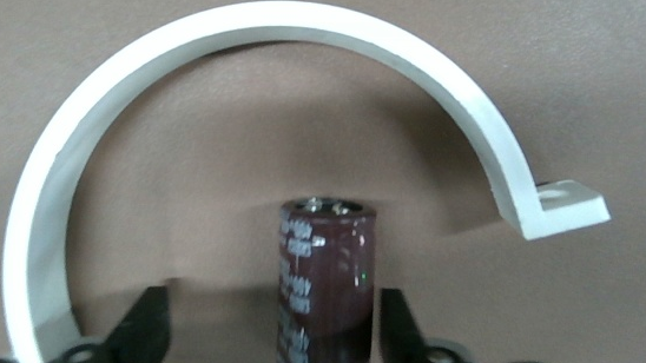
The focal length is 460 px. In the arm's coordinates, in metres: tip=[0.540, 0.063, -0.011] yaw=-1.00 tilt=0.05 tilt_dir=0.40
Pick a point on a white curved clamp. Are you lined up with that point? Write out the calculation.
White curved clamp: at (274, 27)
Going straight down, the gripper lands at: (273, 321)
Offset right in the image ≈ 0.004 m
Offset up in the image ≈ 0.097 m
Image right, in the arm's axes = (cos(yaw), sin(yaw)) = (cos(-1.00), sin(-1.00)) = (0.540, -0.841)
Image up, in the arm's axes = (-sin(yaw), cos(yaw)) = (0.841, 0.540)
Move = offset right × image right + offset up × image up = 0.004 × (0.540, -0.841) + 0.097 × (0.841, 0.540) = (0.084, 0.049) m
Goal = tip + move = (0.540, 0.063) + (0.084, 0.049) = (0.624, 0.112) m
Length of the move = √(0.084² + 0.049²) = 0.097 m
Lined up (within 0.02 m)? 0.097 ≥ 0.02, so no
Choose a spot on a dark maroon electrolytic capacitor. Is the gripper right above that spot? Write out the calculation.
Dark maroon electrolytic capacitor: at (325, 304)
Going straight down, the gripper lands at: (273, 321)
Offset right in the image ≈ 0.017 m
Offset up in the image ≈ 0.020 m
Image right, in the arm's axes = (cos(yaw), sin(yaw)) = (cos(-1.00), sin(-1.00)) = (0.540, -0.841)
Image up, in the arm's axes = (-sin(yaw), cos(yaw)) = (0.841, 0.540)
Move = offset right × image right + offset up × image up = 0.017 × (0.540, -0.841) + 0.020 × (0.841, 0.540) = (0.026, -0.003) m
Goal = tip + move = (0.540, 0.063) + (0.026, -0.003) = (0.566, 0.060) m
Length of the move = √(0.026² + (-0.003)²) = 0.026 m
Lined up (within 0.02 m)? 0.026 ≥ 0.02, so no
